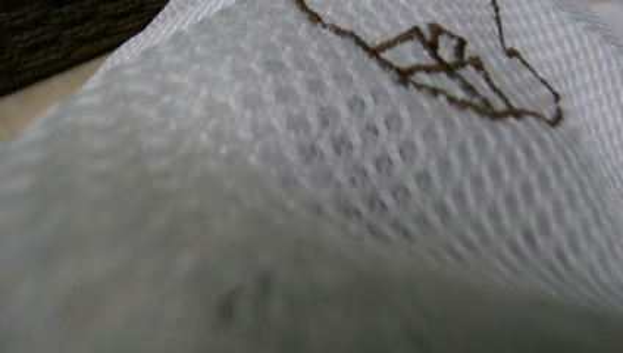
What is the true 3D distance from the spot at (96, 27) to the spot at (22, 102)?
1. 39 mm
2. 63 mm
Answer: 2.
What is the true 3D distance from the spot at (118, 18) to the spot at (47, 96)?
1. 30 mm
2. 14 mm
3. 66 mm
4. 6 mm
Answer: 3.
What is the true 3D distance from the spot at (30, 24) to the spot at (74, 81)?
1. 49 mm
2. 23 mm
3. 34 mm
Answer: 3.
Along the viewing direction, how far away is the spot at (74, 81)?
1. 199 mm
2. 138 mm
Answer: 1.
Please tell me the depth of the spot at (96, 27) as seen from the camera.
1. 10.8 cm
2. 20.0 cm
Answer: 2.
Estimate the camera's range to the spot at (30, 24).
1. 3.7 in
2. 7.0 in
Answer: 2.
